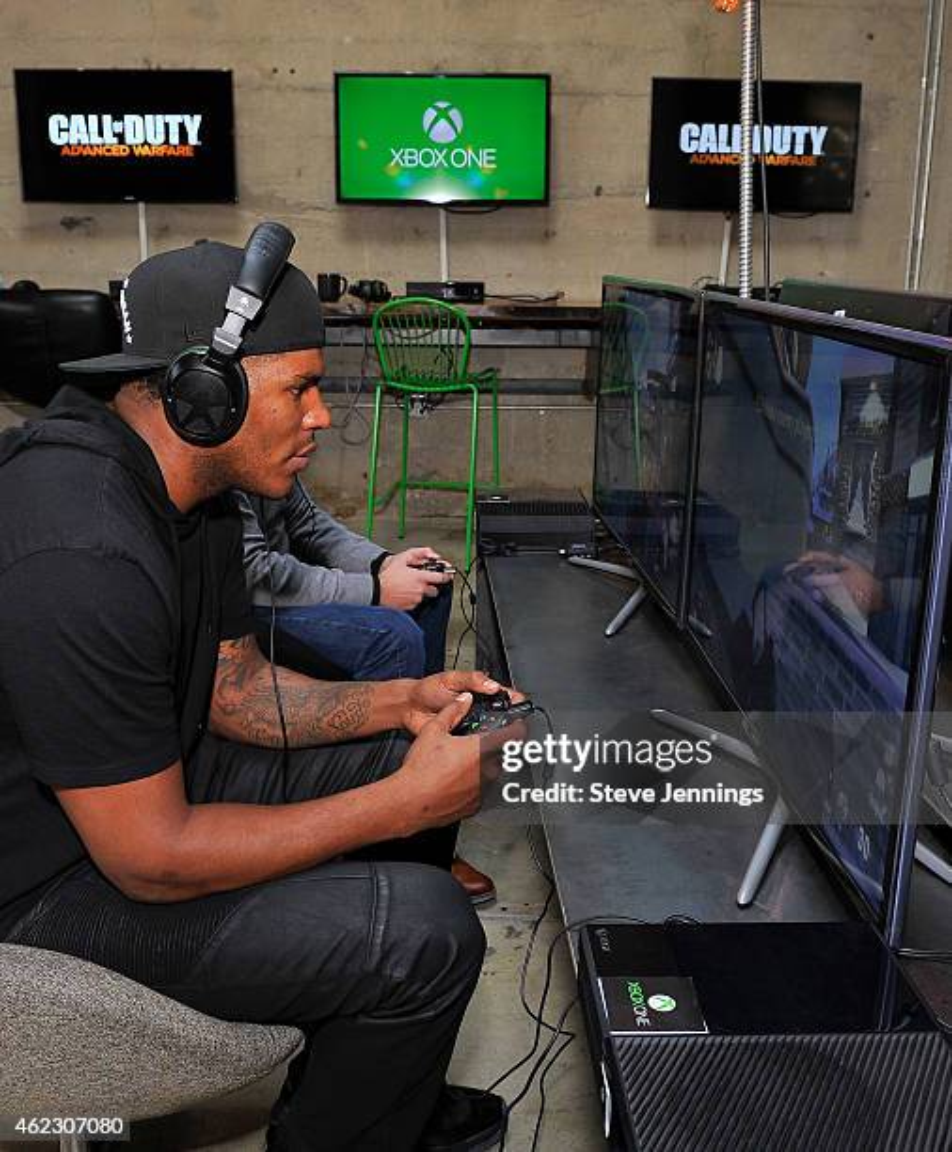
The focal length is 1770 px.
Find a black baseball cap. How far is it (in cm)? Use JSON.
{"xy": [198, 309], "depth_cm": 173.8}
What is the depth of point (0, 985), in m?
1.483
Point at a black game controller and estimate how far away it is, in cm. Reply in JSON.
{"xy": [491, 714], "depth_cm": 188.9}
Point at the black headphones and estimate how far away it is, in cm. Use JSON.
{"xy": [219, 362], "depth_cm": 169.2}
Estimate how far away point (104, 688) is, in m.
1.584
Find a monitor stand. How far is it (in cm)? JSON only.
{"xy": [774, 814], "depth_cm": 196.2}
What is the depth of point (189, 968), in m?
1.657
